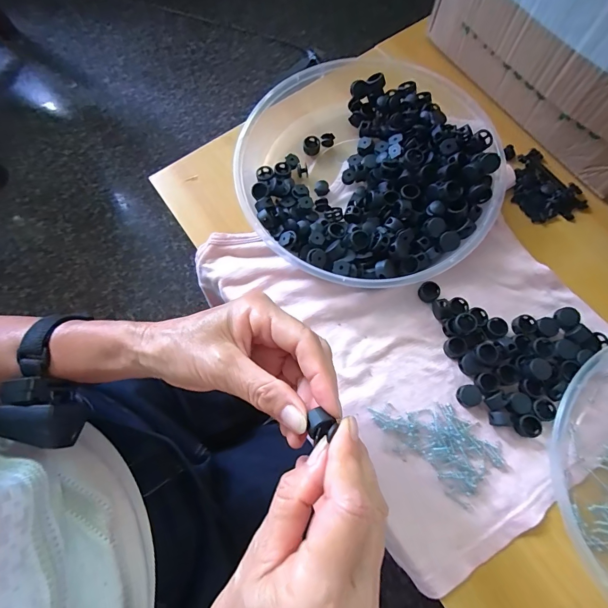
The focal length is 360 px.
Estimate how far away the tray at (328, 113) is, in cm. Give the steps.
Opposite edges: (232, 170), (512, 172)
Actual size ≈ 26.5 cm
Apparent size = sqrt((512 - 232)^2 + (172 - 170)^2) = 280 px
Distance = focal length * actual size / apparent size = 360 * 26.5 / 280 = 34.1 cm
